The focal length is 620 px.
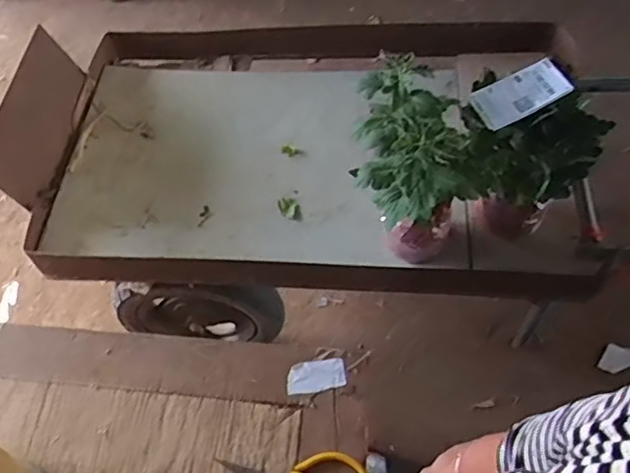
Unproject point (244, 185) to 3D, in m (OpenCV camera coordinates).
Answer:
(-0.162, -0.116, 1.421)

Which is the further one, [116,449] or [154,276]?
[154,276]

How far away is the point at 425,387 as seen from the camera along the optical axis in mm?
1523

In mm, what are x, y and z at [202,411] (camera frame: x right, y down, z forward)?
(-159, 246, 869)

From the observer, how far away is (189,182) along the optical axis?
1390 millimetres

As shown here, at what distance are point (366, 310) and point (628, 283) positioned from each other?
73.5cm

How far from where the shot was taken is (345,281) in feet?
3.845

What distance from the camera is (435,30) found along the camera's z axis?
5.035ft

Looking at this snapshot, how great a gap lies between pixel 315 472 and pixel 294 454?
0.051 meters

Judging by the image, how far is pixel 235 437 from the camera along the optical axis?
2.824 feet

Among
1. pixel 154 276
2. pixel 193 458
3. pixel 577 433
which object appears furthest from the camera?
pixel 154 276

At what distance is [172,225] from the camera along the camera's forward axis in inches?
51.40

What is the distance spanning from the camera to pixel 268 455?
0.856m

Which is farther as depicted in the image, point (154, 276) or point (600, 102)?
point (600, 102)

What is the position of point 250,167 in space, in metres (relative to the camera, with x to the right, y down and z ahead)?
(-0.147, -0.158, 1.414)

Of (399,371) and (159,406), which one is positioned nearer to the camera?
(159,406)

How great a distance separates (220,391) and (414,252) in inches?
18.68

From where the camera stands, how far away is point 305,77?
1532 millimetres

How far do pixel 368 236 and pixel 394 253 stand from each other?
66mm

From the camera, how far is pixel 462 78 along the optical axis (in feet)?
4.979

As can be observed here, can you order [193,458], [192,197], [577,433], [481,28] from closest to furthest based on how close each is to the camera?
1. [577,433]
2. [193,458]
3. [192,197]
4. [481,28]

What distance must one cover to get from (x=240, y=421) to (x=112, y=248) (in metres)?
0.558

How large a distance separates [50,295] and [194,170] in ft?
2.090
